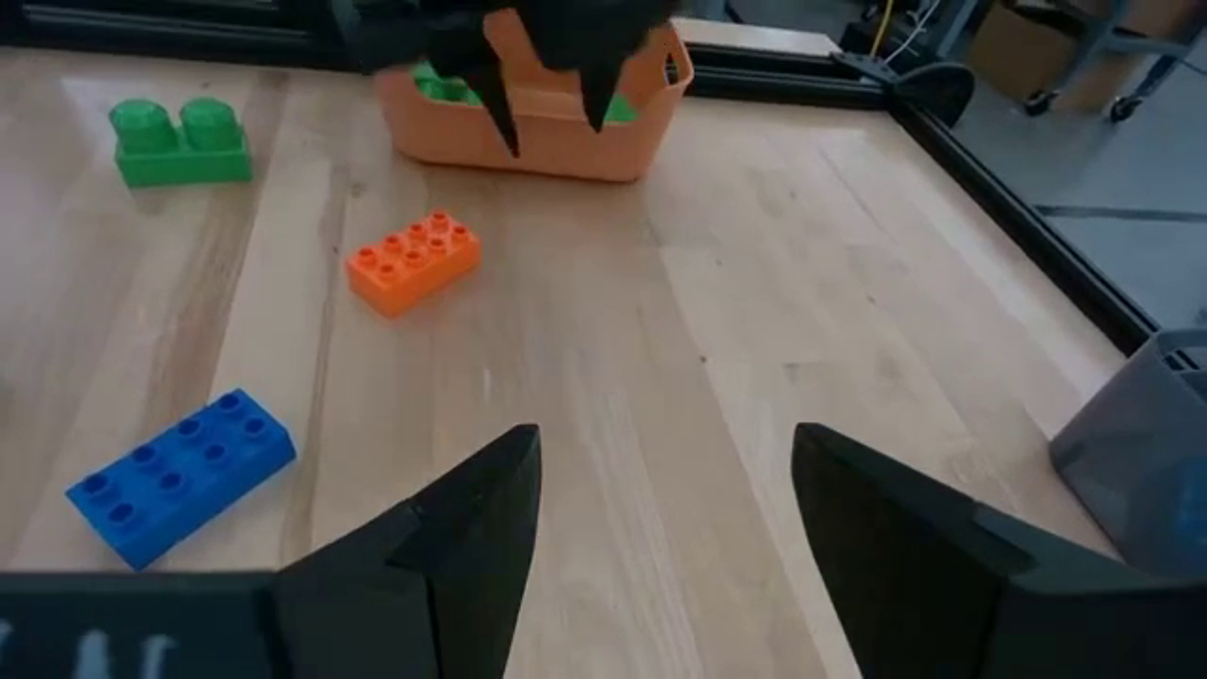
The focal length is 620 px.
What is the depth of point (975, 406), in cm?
34.2
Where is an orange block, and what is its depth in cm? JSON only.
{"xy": [412, 261], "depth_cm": 30.9}
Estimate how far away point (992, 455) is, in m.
0.319
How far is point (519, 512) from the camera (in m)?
0.089
